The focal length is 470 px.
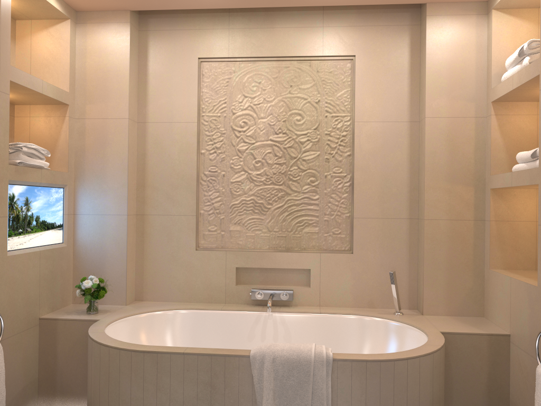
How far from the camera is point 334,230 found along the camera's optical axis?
3160 mm

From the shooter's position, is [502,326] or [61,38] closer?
[502,326]

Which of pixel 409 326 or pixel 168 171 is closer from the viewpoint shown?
pixel 409 326

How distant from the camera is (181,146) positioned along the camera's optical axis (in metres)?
3.23

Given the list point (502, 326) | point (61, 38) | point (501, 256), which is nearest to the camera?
point (502, 326)

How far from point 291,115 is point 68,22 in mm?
1579

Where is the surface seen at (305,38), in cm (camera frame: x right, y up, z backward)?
(23, 111, -316)

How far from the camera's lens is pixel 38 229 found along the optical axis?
277cm

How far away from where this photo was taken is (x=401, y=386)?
210cm

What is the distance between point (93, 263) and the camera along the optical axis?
3.12 m

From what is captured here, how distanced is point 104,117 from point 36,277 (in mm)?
1108

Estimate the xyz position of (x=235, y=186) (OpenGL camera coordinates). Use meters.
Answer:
(-0.24, 0.11, -3.22)

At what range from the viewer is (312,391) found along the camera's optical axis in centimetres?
204

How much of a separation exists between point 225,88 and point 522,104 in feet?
6.17

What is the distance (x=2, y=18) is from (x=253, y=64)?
150 centimetres

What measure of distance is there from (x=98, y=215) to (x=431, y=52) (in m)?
2.40

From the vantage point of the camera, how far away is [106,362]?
224cm

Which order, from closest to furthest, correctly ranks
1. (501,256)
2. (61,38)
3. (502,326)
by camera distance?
(502,326) → (501,256) → (61,38)

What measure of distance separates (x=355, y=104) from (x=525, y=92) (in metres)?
1.00

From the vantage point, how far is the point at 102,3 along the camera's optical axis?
3.01 m

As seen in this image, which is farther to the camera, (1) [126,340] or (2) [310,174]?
(2) [310,174]

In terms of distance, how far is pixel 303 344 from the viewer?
7.04 ft

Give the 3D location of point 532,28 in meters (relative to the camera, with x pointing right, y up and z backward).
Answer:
(1.57, 1.05, -2.82)
